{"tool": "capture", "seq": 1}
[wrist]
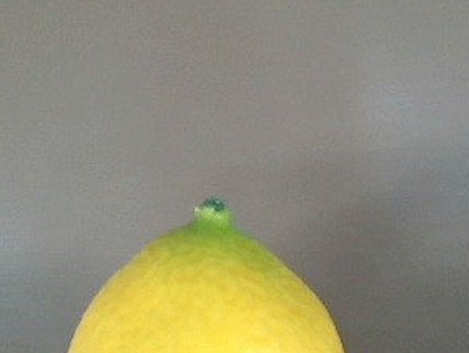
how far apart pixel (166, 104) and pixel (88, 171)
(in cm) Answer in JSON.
{"value_cm": 4.3}
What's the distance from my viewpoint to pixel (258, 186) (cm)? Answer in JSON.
{"value_cm": 26.6}
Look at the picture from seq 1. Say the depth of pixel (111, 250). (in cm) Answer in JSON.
{"value_cm": 26.2}
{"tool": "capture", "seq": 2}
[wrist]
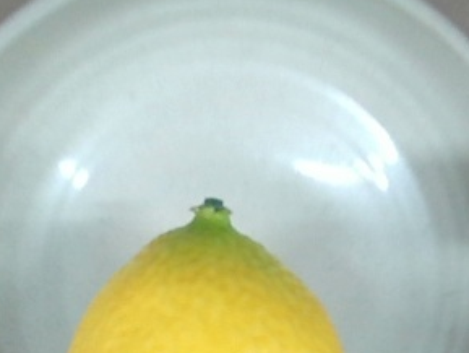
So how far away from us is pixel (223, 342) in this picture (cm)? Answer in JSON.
{"value_cm": 12.0}
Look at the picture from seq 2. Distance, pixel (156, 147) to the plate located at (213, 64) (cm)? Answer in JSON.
{"value_cm": 3.0}
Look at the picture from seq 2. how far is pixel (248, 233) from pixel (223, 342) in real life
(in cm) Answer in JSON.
{"value_cm": 7.7}
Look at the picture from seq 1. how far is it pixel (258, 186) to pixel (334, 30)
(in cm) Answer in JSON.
{"value_cm": 7.5}
